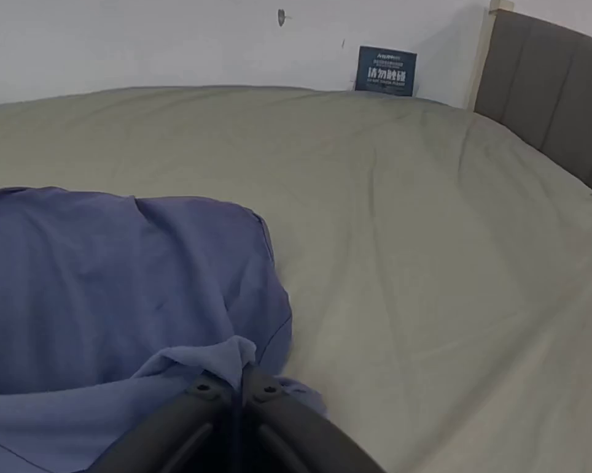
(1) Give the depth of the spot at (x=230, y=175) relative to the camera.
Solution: 465 mm
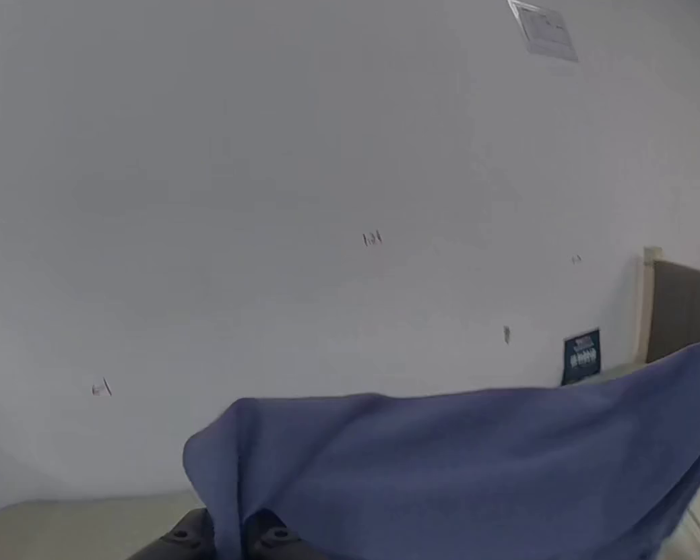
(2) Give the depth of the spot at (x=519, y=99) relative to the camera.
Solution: 874 mm
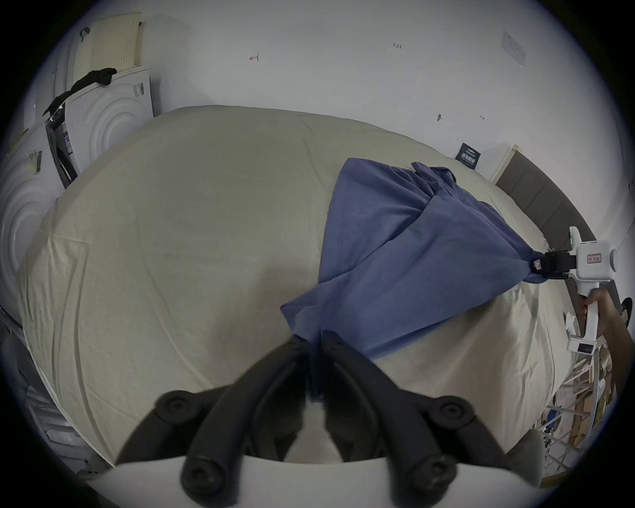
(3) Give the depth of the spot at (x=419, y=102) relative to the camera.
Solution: 647 mm
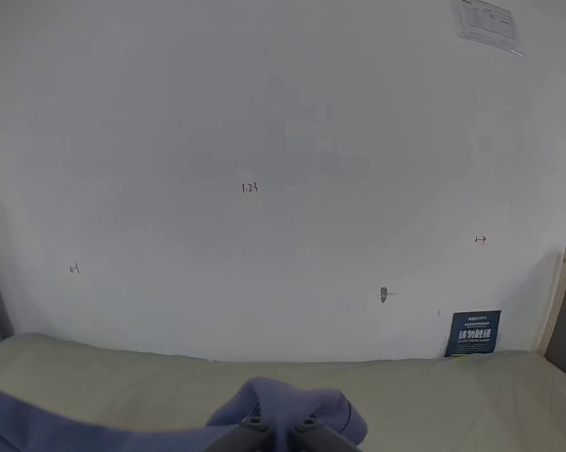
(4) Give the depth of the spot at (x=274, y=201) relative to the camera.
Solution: 695 mm
